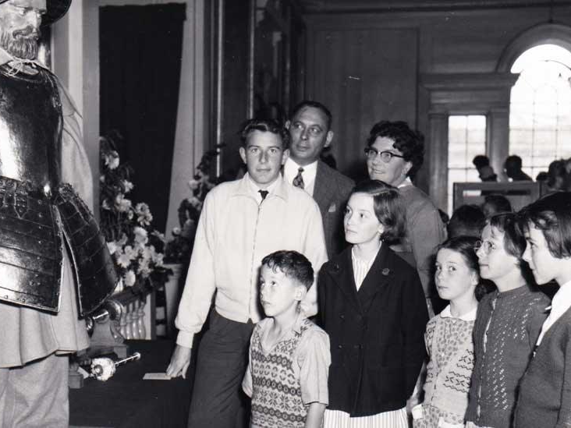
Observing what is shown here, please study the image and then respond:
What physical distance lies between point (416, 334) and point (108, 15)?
13.4 feet

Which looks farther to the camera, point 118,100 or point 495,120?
point 495,120

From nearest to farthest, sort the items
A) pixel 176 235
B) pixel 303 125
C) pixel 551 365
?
pixel 551 365
pixel 303 125
pixel 176 235

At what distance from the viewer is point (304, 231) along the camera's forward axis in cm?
293

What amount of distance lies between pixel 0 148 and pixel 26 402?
2.63 feet

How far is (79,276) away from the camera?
7.37ft

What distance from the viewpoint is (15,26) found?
221 centimetres

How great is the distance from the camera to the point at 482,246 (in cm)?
256

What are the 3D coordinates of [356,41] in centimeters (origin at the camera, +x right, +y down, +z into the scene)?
(106, -257, 1080)

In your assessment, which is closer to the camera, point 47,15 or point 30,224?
point 30,224

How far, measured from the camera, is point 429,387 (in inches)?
107

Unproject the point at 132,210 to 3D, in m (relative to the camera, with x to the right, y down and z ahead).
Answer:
(-0.93, -0.02, 4.41)

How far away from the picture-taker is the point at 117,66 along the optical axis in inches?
221

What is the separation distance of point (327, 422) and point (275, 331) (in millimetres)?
399

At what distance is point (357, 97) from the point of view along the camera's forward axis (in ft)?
35.3

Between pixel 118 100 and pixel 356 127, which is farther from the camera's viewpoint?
pixel 356 127

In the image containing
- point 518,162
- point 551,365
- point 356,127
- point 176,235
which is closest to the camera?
point 551,365

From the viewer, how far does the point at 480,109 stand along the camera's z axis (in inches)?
417

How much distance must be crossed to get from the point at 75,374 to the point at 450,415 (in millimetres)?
1641

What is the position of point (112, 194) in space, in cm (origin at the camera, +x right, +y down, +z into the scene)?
(-104, -12, 433)

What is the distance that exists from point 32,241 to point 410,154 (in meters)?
1.87

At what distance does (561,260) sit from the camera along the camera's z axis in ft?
6.41

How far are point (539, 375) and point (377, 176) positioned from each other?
153 centimetres
